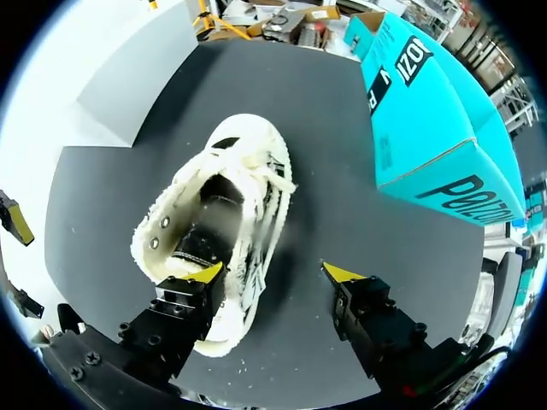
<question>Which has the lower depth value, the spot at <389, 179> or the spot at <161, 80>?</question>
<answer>the spot at <389, 179></answer>
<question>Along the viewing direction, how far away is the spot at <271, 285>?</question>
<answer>188 mm</answer>
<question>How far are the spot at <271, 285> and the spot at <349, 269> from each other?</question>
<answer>95 mm</answer>
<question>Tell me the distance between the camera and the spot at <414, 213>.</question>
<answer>208 mm</answer>
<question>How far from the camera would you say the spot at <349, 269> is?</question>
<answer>193 mm</answer>
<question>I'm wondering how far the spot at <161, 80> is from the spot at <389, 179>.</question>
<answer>397 mm</answer>
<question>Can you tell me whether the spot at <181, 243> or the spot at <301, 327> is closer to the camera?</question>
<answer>the spot at <181, 243></answer>
